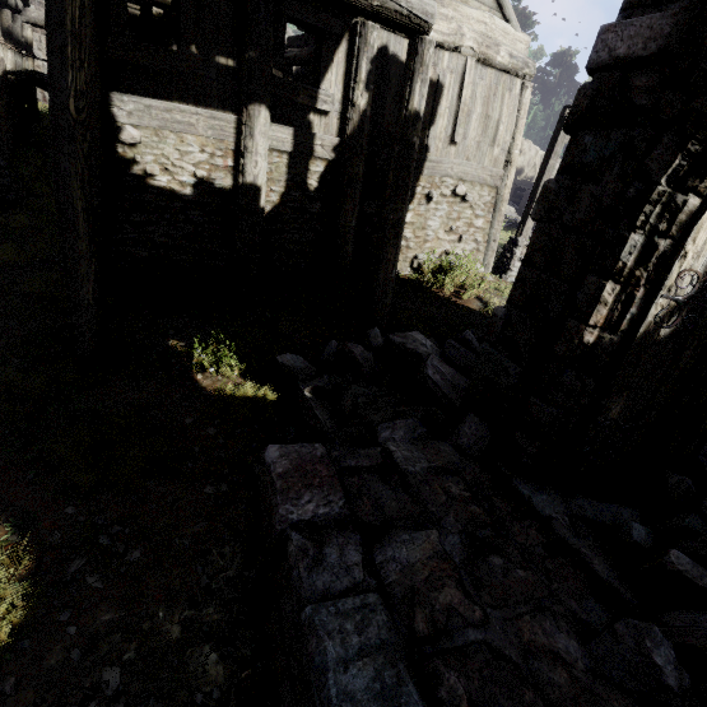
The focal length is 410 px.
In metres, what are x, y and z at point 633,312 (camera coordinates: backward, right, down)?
(-3.19, 2.24, -0.33)

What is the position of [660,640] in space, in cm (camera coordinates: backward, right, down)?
(-237, 180, 168)

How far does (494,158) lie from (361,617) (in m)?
11.0

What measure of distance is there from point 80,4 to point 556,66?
185ft

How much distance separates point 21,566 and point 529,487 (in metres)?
4.36

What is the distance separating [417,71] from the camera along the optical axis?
6220mm

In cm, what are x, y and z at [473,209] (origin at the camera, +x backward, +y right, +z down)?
(-1076, 320, -385)

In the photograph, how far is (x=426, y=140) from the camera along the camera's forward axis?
9210 mm

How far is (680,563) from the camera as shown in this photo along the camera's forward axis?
263cm

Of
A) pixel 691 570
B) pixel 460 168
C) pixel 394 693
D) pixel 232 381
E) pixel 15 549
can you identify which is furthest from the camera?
pixel 460 168

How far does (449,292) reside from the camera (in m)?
9.84

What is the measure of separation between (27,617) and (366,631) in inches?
99.6

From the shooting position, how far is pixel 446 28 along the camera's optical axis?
821 cm

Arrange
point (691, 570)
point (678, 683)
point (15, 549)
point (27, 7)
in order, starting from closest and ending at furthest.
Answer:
point (678, 683)
point (691, 570)
point (15, 549)
point (27, 7)

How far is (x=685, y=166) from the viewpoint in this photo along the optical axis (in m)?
2.75

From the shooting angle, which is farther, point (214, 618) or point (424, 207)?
point (424, 207)

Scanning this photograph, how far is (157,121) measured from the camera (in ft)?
21.9

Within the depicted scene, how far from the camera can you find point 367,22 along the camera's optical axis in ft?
24.1

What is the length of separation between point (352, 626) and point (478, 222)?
10.7 meters

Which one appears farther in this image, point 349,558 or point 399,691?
point 349,558

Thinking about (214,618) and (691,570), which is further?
(214,618)

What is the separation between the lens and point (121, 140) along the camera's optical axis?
657cm

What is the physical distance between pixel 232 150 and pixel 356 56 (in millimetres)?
2941
